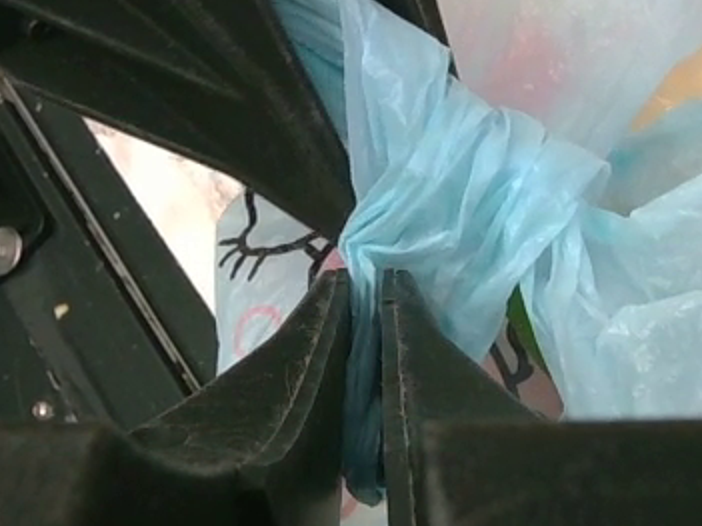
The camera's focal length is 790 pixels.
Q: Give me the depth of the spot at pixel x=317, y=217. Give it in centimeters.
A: 15.1 cm
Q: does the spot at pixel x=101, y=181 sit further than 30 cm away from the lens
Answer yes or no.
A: yes
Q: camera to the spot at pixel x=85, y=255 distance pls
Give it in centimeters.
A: 46.7 cm
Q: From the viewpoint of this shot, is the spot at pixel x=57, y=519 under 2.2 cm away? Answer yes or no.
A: no
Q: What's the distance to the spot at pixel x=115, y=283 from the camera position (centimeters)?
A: 45.5 cm
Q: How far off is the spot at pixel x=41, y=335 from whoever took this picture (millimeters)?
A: 469 mm
